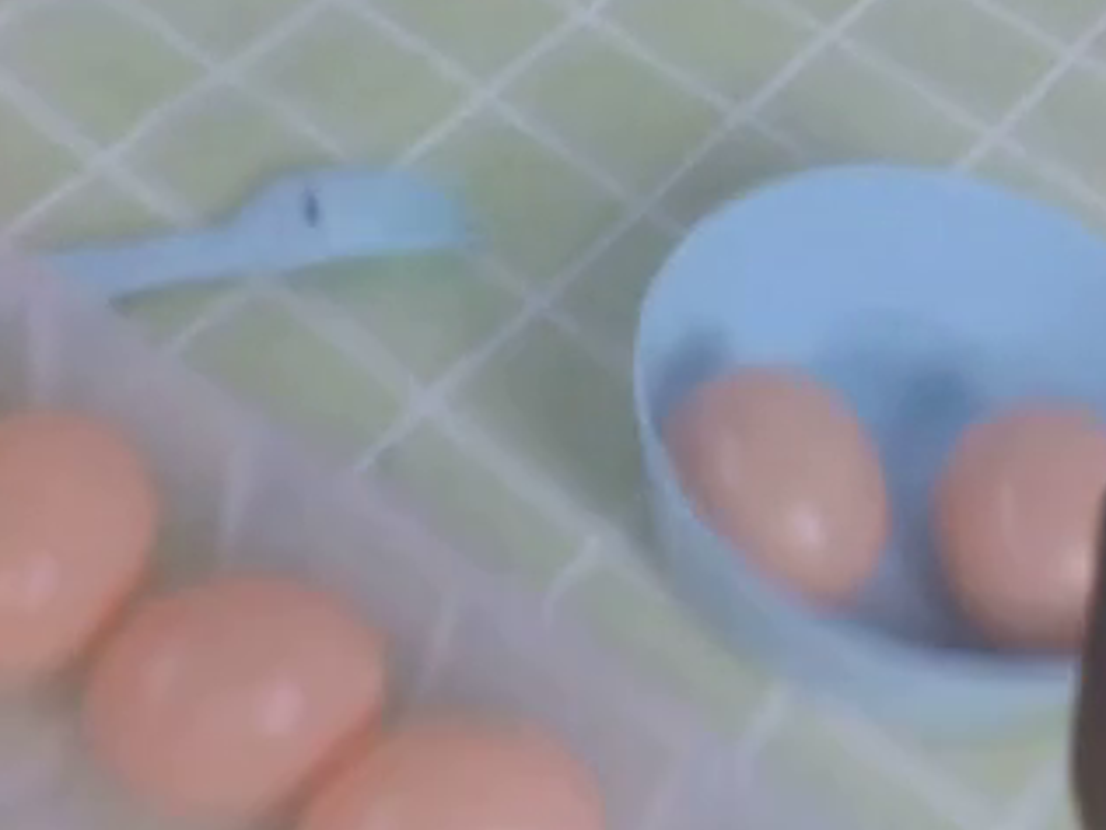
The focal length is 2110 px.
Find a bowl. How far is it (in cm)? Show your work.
Pixel: (918, 288)
Edge pixels: (726, 631), (1091, 233)
Size in the image = sqrt((1091 - 726)^2 + (631 - 233)^2) = 540 px
Physical size ≈ 11.2 cm
Distance from the camera = focal length * physical size / size in the image = 2110 * 11.2 / 540 = 43.8 cm
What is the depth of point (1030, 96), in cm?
52.1
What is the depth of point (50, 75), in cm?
49.6
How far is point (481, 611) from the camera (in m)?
0.39
